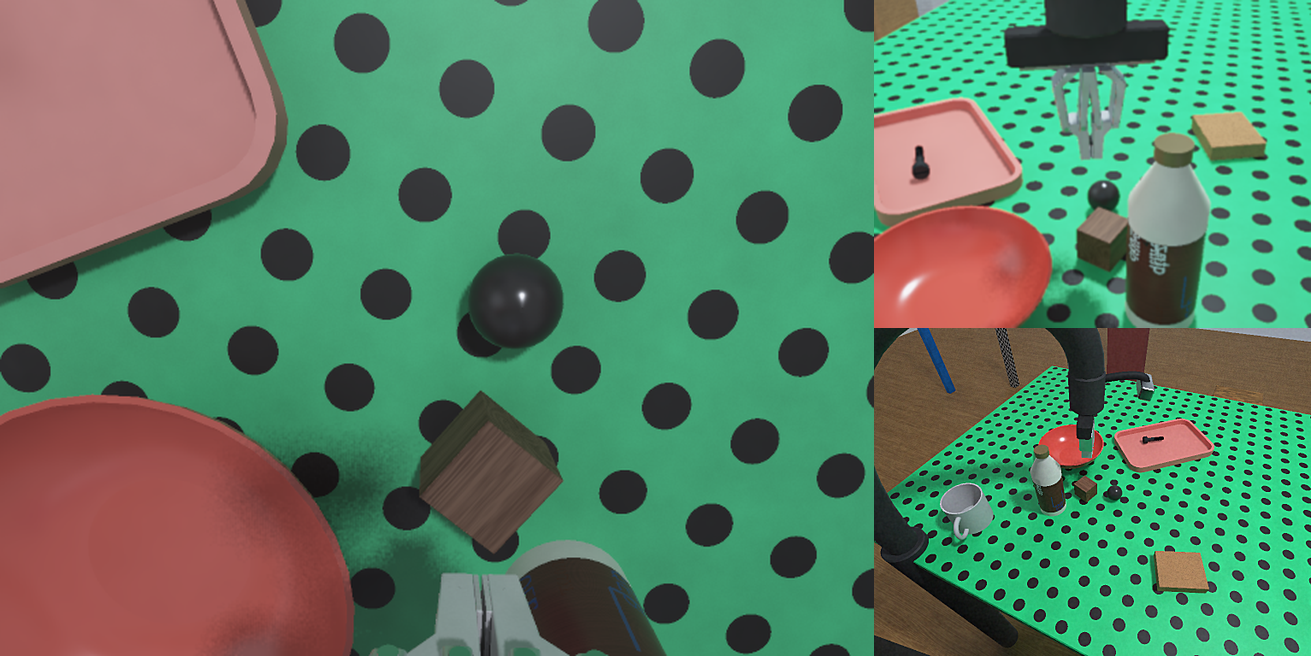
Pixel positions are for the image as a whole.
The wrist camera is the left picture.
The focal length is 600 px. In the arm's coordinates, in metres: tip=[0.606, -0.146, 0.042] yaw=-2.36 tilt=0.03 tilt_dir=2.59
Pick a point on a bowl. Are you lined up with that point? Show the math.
Bowl: pixel (159, 538)
Spot straight below the gripper: (462, 474)
Error right in the picture ~ -0.142 m
Error up in the picture ~ -0.055 m
Picture right, in the arm's axes = (cos(yaw), sin(yaw)) = (cos(-2.36), sin(-2.36)) = (-0.710, -0.704)
Picture up, in the arm's axes = (-sin(yaw), cos(yaw)) = (0.704, -0.710)
Move = error right * picture right + error up * picture up = -0.142 * (-0.710, -0.704) + (-0.055) * (0.704, -0.710) = (0.062, 0.139) m
Target = tip + move = (0.606, -0.146) + (0.062, 0.139) = (0.668, -0.007) m
Length of the move = sqrt(0.062**2 + 0.139**2) = 0.152 m
Lined up (within 0.02 m)? 0.152 >= 0.02, so no
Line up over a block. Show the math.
Block: pixel (488, 473)
Spot straight below the gripper: (462, 474)
Error right in the picture ~ 0.011 m
Error up in the picture ~ 0.001 m
Picture right, in the arm's axes = (cos(yaw), sin(yaw)) = (cos(-2.36), sin(-2.36)) = (-0.710, -0.704)
Picture up, in the arm's axes = (-sin(yaw), cos(yaw)) = (0.704, -0.710)
Move = error right * picture right + error up * picture up = 0.011 * (-0.710, -0.704) + 0.001 * (0.704, -0.710) = (-0.007, -0.008) m
Target = tip + move = (0.606, -0.146) + (-0.007, -0.008) = (0.599, -0.154) m
Length of the move = sqrt((-0.007)**2 + (-0.008)**2) = 0.011 m
Lined up to begin with (within 0.02 m)? 0.011 < 0.02, so yes
